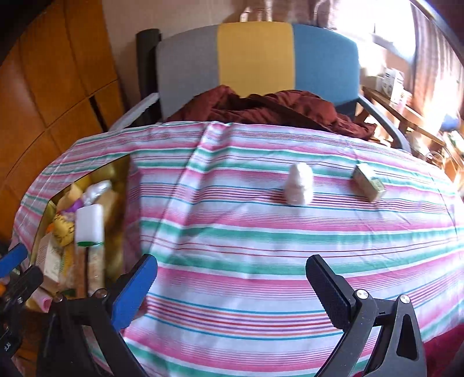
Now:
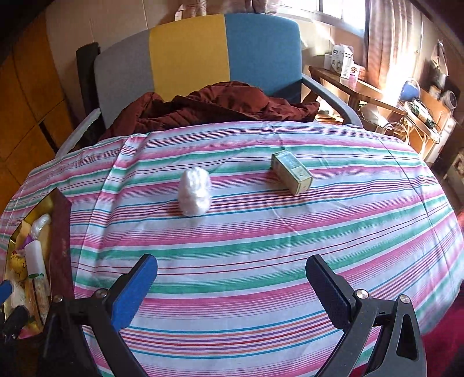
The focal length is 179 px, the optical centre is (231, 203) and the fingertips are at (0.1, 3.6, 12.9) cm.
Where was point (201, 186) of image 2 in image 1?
[308, 180]
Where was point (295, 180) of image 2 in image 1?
[374, 190]
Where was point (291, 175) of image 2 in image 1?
[371, 185]
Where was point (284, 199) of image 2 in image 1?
[364, 204]
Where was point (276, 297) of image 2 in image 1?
[362, 282]
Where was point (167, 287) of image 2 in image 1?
[276, 268]
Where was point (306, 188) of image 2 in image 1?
[379, 197]
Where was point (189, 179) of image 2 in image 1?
[299, 172]
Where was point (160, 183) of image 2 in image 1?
[258, 171]
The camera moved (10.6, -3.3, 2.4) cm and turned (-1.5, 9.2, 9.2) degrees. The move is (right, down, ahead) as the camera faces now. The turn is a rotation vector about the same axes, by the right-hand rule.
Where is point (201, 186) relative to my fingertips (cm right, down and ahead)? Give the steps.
In image 1: (308, 180)
Lens distortion: too large to triangulate
Depth ≈ 23.3 cm
Right of the camera = (x - centre x) · depth / focal length = (201 - 231) · 23.3 / 179 = -3.9 cm
Down from the camera = (y - centre y) · depth / focal length = (186 - 203) · 23.3 / 179 = -2.2 cm
Offset = (right, down, depth) - fingertips = (-3.9, -2.2, 23.3) - (0.1, 3.6, 12.9) = (-4.0, -5.8, 10.4) cm
Between the fingers? no
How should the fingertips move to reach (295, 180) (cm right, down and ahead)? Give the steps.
In image 1: (374, 190)
Lens distortion: too large to triangulate
Depth ≈ 24.1 cm
Right of the camera ≈ 9.1 cm
Down from the camera ≈ -3.2 cm
Offset = (right, down, depth) - fingertips = (9.1, -3.2, 24.1) - (0.1, 3.6, 12.9) = (9.0, -6.8, 11.2) cm
Between the fingers? no
